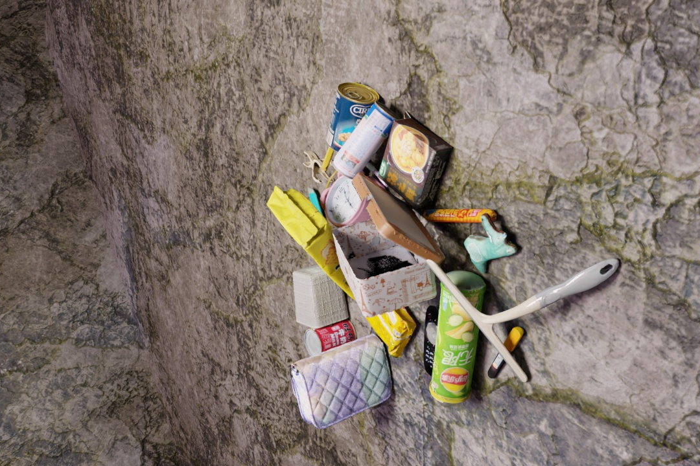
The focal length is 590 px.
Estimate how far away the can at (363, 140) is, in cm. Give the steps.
Opposite edges: (388, 108), (340, 174)
True size ≈ 14.1 cm
Size in the image = √((388 − 340)² + (174 − 108)²) = 82 px
Distance from the camera = focal length × true size / size in the image = 590 × 14.1 / 82 = 101.5 cm
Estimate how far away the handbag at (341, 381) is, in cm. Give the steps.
Opposite edges: (296, 400), (390, 365)
True size ≈ 19.6 cm
Size in the image = √((390 − 296)² + (400 − 365)²) = 100 px
Distance from the camera = focal length × true size / size in the image = 590 × 19.6 / 100 = 115.6 cm
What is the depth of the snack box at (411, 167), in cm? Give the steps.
Opposite edges: (406, 112), (423, 210)
True size ≈ 16.7 cm
Size in the image = √((423 − 406)² + (210 − 112)²) = 99 px
Distance from the camera = focal length × true size / size in the image = 590 × 16.7 / 99 = 99.5 cm
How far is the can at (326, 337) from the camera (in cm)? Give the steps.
Opposite edges: (305, 345), (352, 325)
True size ≈ 10.9 cm
Size in the image = √((352 − 305)² + (345 − 325)²) = 51 px
Distance from the camera = focal length × true size / size in the image = 590 × 10.9 / 51 = 126.1 cm
